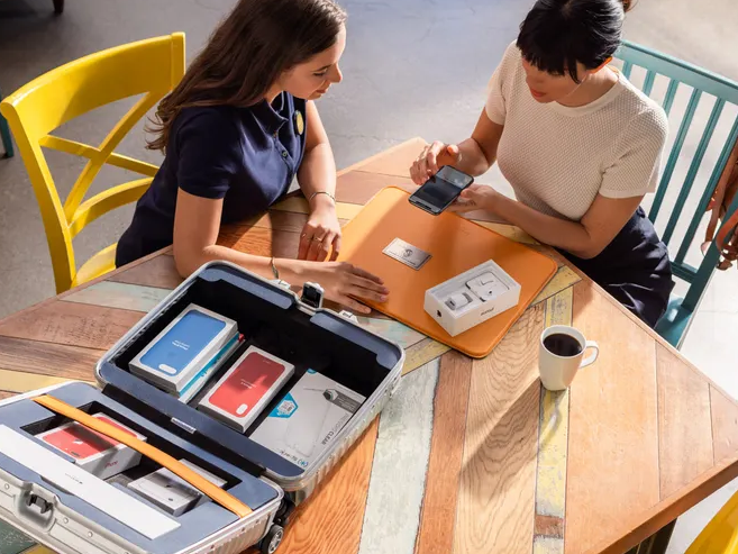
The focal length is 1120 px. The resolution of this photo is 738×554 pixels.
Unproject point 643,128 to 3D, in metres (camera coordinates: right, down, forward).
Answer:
(0.52, -0.28, 2.13)

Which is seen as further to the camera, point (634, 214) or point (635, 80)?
point (635, 80)

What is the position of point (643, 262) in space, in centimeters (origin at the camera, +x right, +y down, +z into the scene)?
(58, -3, 238)

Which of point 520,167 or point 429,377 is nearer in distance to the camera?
point 429,377

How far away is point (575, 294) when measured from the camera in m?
2.07

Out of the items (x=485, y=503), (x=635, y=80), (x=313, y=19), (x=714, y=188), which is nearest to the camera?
(x=485, y=503)

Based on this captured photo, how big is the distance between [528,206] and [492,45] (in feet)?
6.62

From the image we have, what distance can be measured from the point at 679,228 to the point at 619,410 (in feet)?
5.73

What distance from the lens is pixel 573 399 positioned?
6.15ft

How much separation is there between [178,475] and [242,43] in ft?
2.88

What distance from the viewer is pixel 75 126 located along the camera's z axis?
3.64m

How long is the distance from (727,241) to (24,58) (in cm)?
256

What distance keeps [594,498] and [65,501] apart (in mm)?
801

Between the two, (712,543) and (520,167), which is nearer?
(712,543)

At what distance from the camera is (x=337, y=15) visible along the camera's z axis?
207 centimetres

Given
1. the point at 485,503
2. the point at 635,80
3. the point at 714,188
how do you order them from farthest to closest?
1. the point at 635,80
2. the point at 714,188
3. the point at 485,503

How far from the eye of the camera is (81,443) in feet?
5.01

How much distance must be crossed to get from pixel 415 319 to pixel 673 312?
2.56 feet

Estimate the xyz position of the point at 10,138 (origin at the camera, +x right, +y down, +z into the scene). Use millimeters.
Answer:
(-1124, -433, 3495)

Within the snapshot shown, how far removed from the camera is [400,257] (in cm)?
209

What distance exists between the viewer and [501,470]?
5.72ft

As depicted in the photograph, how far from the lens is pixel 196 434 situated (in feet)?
5.41

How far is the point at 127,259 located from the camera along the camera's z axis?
91.5 inches
